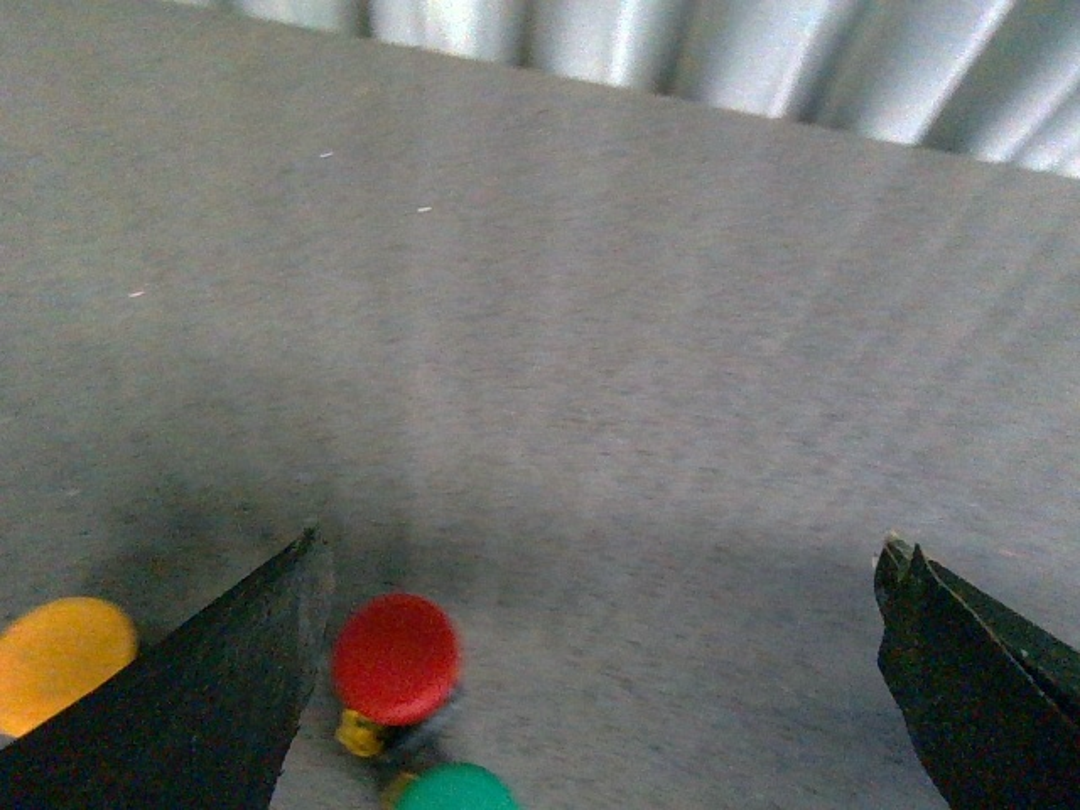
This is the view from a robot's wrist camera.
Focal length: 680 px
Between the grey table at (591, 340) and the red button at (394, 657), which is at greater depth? My answer is the grey table.
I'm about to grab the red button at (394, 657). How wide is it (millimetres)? It measures about 37 mm.
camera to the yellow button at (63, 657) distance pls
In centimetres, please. It's roughly 18.6 cm from the lens.
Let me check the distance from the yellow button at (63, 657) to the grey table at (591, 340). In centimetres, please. Approximately 27.8 cm.
